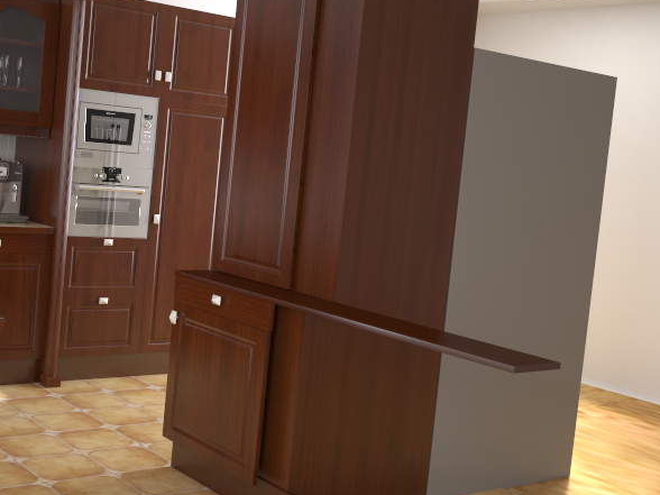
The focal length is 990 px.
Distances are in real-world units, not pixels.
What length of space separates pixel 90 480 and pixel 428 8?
2140 mm

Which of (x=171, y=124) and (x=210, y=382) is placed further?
(x=171, y=124)

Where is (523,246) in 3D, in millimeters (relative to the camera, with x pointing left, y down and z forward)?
(-780, -5, 4071)

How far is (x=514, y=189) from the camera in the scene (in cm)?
399

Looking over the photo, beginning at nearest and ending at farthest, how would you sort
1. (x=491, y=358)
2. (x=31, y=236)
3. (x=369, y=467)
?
(x=491, y=358)
(x=369, y=467)
(x=31, y=236)

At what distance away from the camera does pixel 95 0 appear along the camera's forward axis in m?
4.96

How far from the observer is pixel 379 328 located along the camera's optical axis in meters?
2.98

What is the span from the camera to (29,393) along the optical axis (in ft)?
15.9

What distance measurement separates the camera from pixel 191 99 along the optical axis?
5.40m

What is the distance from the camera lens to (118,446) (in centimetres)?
416

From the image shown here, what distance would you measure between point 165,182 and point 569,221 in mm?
2226

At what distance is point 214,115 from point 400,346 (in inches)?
91.7

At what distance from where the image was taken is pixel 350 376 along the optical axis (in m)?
3.54

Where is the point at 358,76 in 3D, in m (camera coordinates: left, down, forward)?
(-0.10, -0.58, 3.38)

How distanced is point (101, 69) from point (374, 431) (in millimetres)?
2492

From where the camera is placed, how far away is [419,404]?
379 cm

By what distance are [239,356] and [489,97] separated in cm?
137

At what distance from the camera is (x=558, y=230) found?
4.20 metres

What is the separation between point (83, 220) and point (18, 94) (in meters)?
0.72

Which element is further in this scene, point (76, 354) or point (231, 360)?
point (76, 354)

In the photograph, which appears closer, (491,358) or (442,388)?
(491,358)

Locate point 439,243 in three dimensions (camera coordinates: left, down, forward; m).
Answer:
(-0.41, -0.02, 3.74)

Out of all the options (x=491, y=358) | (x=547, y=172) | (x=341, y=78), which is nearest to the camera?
(x=491, y=358)
